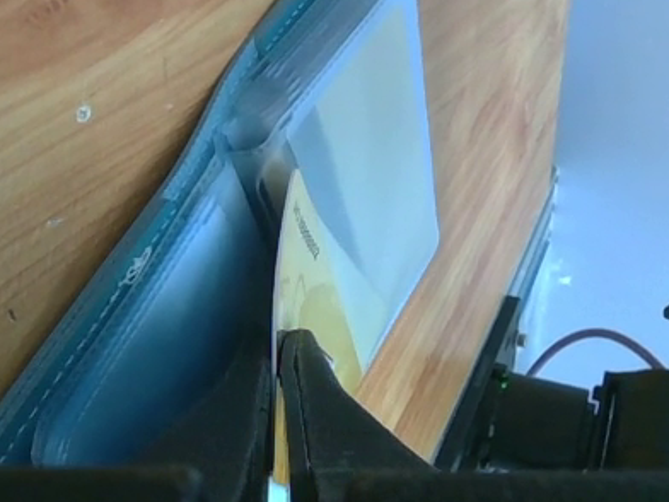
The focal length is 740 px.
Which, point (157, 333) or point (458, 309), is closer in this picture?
point (157, 333)

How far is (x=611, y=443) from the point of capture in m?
0.424

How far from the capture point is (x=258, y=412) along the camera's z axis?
0.097 metres

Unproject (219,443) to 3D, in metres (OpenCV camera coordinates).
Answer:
(-0.014, 0.022, 0.085)

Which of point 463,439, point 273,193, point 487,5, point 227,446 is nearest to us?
point 227,446

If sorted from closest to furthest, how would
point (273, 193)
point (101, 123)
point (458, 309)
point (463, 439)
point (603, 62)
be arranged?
point (101, 123)
point (273, 193)
point (458, 309)
point (463, 439)
point (603, 62)

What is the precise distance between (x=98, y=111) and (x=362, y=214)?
81 millimetres

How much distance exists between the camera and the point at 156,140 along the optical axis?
0.124 meters

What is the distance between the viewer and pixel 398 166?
0.626 feet

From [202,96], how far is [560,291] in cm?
70.1

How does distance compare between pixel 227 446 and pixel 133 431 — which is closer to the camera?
pixel 227 446

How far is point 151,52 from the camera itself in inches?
4.66

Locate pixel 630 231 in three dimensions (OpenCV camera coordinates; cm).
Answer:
(28.3, -1.9, 72.6)

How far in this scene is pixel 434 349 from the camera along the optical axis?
0.352 metres

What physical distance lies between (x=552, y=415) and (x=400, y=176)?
0.306 meters

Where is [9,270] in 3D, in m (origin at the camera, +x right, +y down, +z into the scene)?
(-0.045, 0.003, 0.098)

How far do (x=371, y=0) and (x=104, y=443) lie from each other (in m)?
0.102

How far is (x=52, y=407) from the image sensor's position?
102mm

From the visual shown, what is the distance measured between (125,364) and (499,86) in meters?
0.318

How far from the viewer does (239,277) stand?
0.137m

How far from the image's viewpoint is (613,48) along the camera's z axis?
0.651 m

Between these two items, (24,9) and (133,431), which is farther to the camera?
(133,431)
